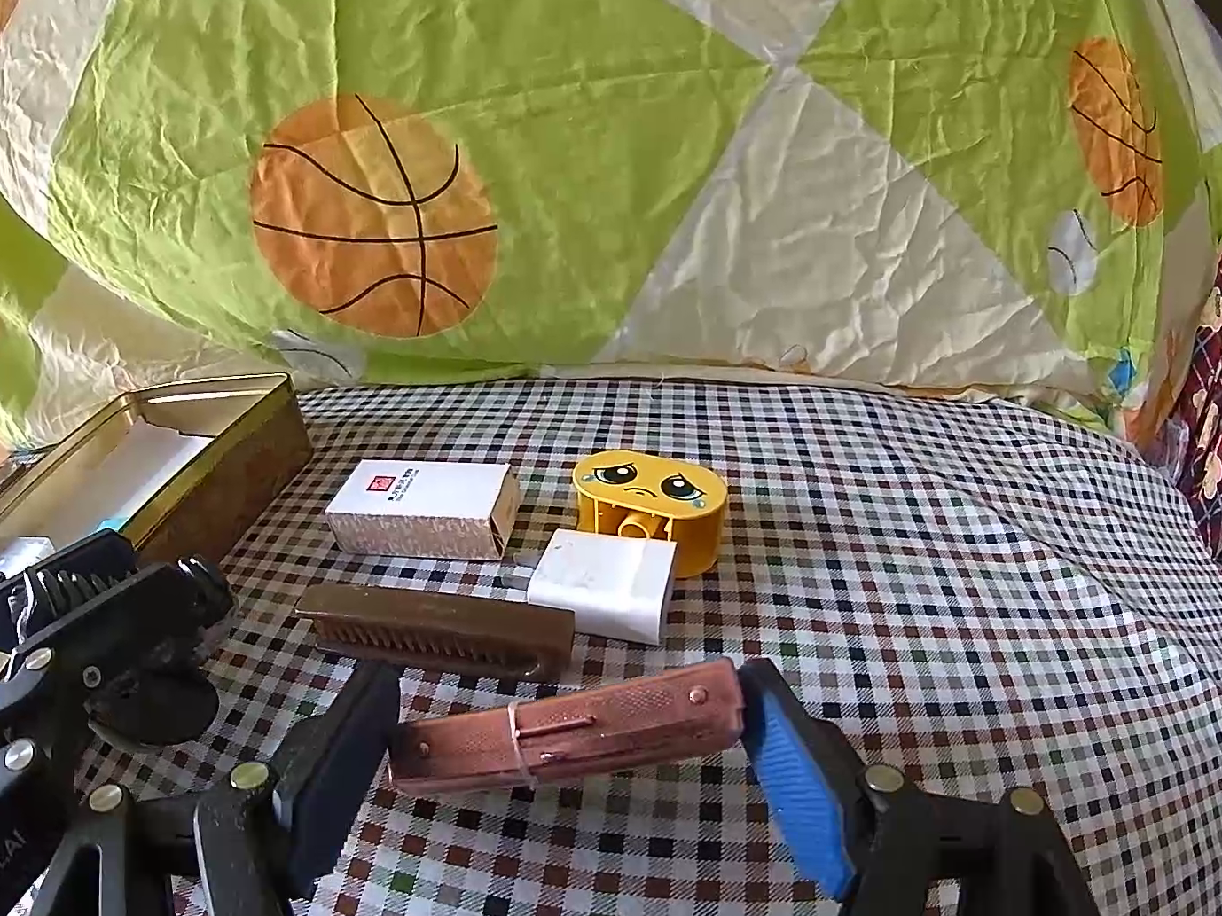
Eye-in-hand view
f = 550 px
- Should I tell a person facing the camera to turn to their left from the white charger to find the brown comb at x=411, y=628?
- No
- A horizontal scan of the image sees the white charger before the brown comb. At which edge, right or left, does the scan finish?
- Left
